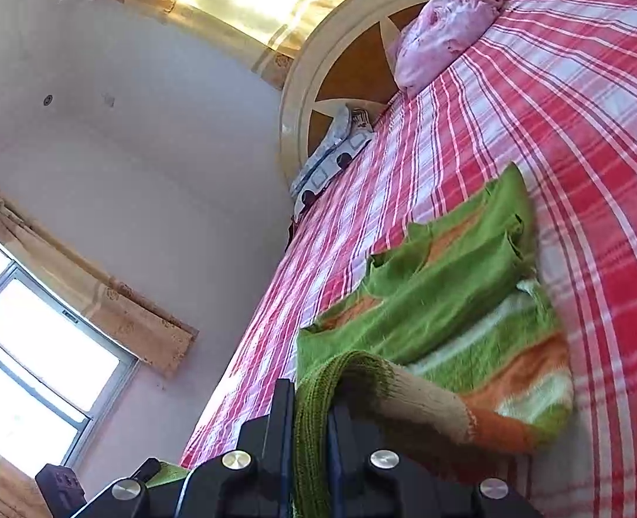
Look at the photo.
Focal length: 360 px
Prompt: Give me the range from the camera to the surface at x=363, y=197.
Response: Roughly 1.02 metres.

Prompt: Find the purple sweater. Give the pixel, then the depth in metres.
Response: Not visible.

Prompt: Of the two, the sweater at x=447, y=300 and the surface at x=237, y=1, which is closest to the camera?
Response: The sweater at x=447, y=300.

